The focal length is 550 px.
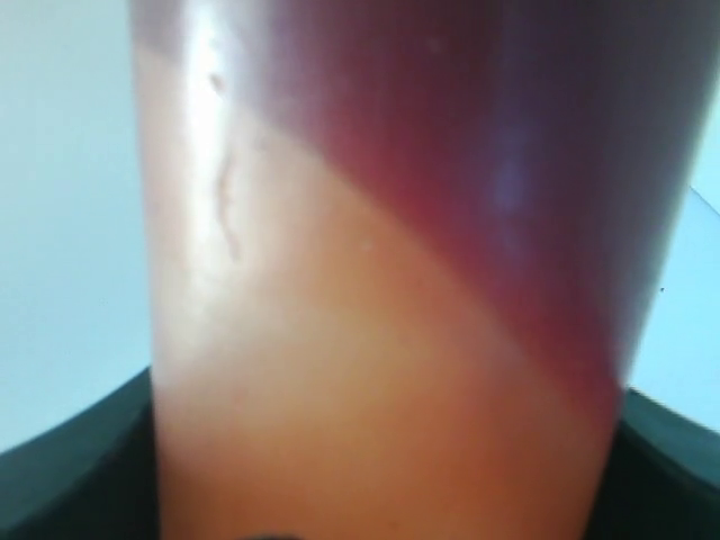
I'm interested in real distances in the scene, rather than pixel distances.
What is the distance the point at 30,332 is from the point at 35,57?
0.414 feet

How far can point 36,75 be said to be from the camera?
25.7cm

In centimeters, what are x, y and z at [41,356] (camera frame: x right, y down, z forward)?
(-14.6, 5.1, 25.7)

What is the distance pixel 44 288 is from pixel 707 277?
0.364m

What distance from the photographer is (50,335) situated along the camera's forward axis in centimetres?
25.8

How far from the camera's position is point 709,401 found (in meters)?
0.335

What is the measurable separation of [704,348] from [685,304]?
30 mm

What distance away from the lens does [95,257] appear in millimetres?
262

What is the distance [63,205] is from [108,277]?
0.039 meters

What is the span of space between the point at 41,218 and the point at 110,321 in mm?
56

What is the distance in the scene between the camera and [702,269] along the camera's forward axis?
336mm

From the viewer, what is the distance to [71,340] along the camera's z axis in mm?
261

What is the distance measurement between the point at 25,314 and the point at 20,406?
42 mm

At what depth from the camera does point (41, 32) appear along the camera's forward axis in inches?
10.18

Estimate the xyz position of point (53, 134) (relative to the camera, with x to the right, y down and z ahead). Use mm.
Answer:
(-141, -51, 258)

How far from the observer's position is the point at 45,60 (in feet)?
0.846

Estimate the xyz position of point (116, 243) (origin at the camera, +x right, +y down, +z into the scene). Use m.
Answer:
(-0.115, -0.001, 0.266)

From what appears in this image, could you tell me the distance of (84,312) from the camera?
10.32 inches
